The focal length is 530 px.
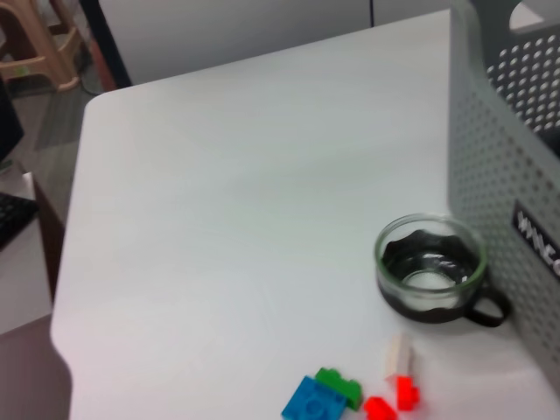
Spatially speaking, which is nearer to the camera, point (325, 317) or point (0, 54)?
point (325, 317)

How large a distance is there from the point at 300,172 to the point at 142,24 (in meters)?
0.41

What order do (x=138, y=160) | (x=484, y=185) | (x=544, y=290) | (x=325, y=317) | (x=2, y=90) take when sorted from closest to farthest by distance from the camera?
(x=544, y=290)
(x=484, y=185)
(x=325, y=317)
(x=138, y=160)
(x=2, y=90)

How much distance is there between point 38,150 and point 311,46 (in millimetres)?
1715

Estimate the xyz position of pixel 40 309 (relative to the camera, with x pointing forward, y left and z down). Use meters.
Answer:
(0.737, 0.337, 0.133)

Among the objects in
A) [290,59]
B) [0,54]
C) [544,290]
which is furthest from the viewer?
[0,54]

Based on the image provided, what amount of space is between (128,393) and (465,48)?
0.33 metres

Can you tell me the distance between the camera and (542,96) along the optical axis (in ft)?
1.47

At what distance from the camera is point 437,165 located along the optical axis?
0.51 m

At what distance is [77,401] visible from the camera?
392 millimetres

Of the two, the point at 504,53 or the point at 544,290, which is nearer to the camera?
the point at 544,290

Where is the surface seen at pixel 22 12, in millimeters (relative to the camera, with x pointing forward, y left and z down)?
(2231, 1098, -837)

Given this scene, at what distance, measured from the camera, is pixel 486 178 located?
13.59 inches

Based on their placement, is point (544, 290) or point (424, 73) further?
point (424, 73)

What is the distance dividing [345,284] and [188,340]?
13.0cm

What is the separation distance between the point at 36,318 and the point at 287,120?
1.431 feet

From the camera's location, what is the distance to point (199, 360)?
1.304 feet

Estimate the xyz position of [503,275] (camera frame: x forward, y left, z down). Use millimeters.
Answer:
(355, -145, 41)

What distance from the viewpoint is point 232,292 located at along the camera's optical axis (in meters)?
0.44

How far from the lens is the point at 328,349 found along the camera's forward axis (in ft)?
1.26

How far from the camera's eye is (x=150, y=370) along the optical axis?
15.72 inches

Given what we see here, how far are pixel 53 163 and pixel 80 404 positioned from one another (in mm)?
1813

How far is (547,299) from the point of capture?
0.990ft
